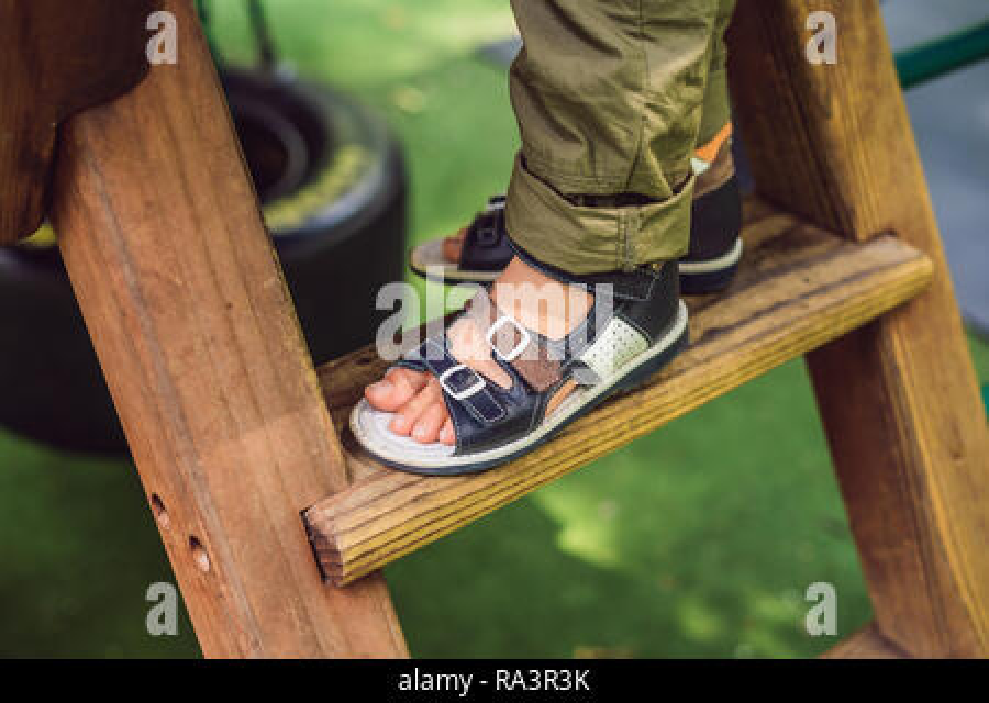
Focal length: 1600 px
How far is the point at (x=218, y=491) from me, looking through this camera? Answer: ~68.6 cm
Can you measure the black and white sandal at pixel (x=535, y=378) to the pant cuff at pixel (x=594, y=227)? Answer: ~7.6 cm
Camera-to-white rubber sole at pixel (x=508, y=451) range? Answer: ~73.8 cm
